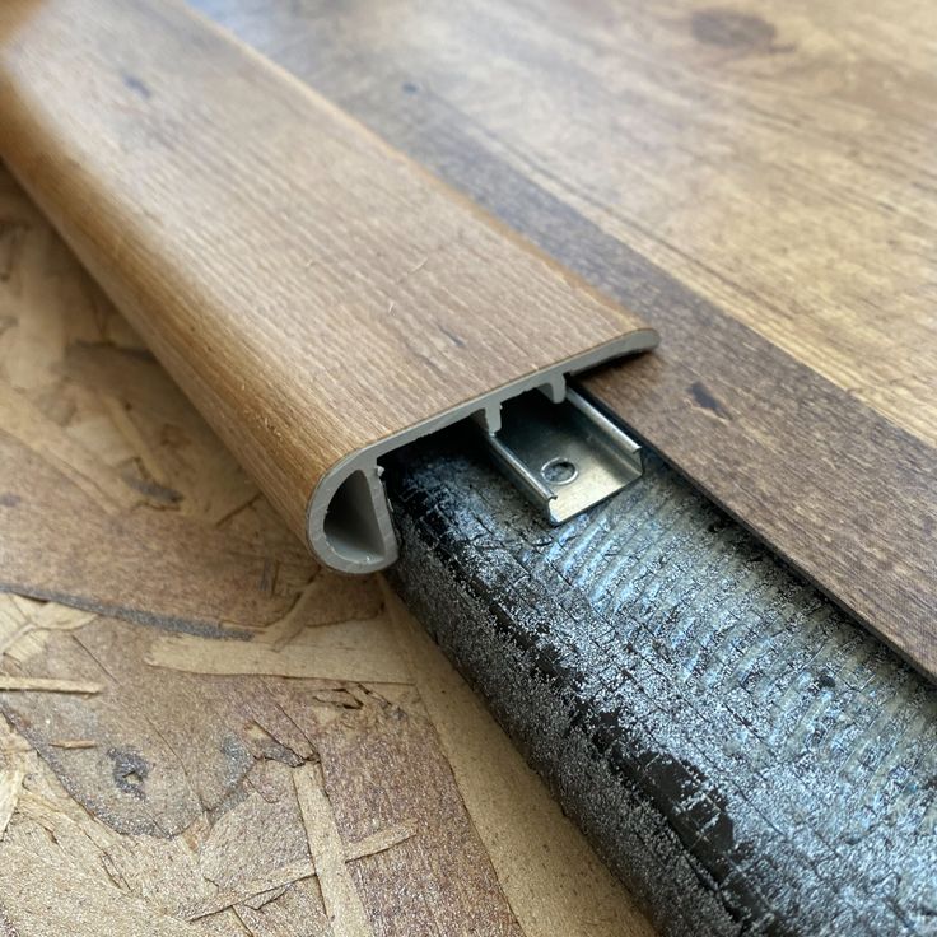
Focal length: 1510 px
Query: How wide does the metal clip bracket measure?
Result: 0.016 m or so.
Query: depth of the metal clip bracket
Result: It's 0.204 m away.
